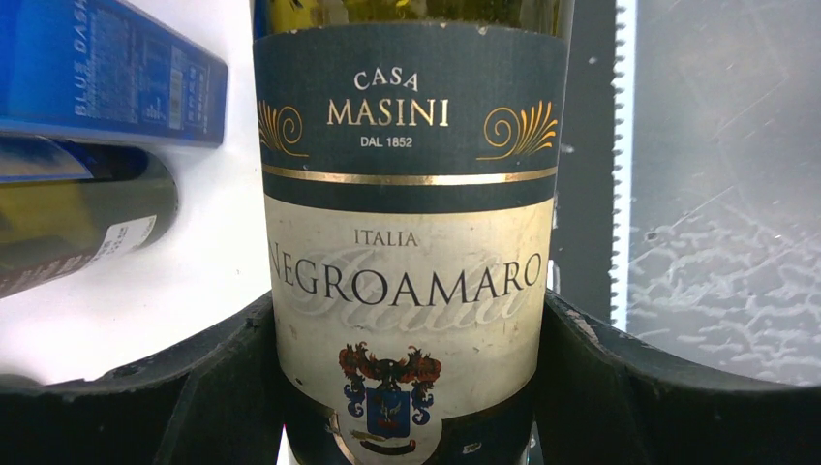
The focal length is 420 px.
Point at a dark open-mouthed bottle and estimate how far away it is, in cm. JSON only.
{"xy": [411, 86], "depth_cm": 6.9}
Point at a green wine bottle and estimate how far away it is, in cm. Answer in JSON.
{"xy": [86, 194], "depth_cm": 20.3}
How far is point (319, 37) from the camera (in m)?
0.070
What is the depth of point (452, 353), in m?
0.083
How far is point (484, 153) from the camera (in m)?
0.074
